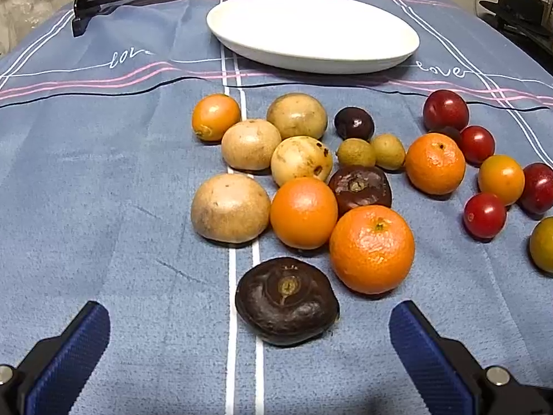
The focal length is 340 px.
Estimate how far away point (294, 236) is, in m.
0.178
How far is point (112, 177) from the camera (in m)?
0.234
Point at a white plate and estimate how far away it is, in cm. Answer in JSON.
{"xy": [292, 30], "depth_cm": 39.9}
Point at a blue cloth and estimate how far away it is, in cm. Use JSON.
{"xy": [48, 197], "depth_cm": 22.3}
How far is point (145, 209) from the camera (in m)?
0.214
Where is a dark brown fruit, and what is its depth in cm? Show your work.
Location: (290, 303)
Edge pixels: (244, 319), (329, 281)
Size in the image = sqrt((329 - 244)**2 + (319 - 281)**2) = 93 px
Actual size ~ 4.4 cm
Distance = focal length * actual size / size in the image = 340 * 4.4 / 93 = 16.1 cm
